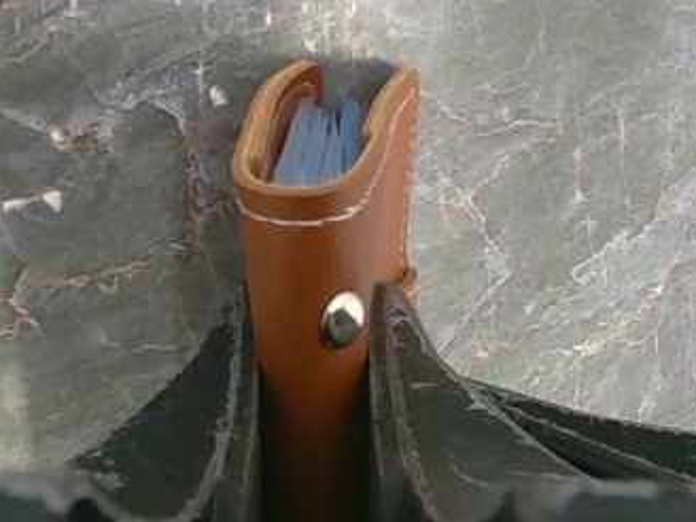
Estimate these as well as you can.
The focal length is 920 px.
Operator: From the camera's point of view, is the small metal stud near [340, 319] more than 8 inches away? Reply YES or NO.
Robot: NO
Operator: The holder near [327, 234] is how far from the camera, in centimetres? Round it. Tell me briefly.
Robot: The holder near [327, 234] sits 10 centimetres from the camera.
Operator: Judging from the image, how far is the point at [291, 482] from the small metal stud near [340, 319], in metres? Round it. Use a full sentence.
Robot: Taking depth into account, the point at [291, 482] and the small metal stud near [340, 319] are 0.02 metres apart.
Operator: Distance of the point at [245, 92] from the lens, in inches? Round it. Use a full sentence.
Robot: Looking through the camera, the point at [245, 92] is about 6 inches away.
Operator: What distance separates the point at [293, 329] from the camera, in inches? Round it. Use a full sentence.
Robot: The distance from the camera to the point at [293, 329] is 4 inches.
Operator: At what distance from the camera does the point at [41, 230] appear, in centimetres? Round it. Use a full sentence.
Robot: The point at [41, 230] appears at a camera distance of 14 centimetres.
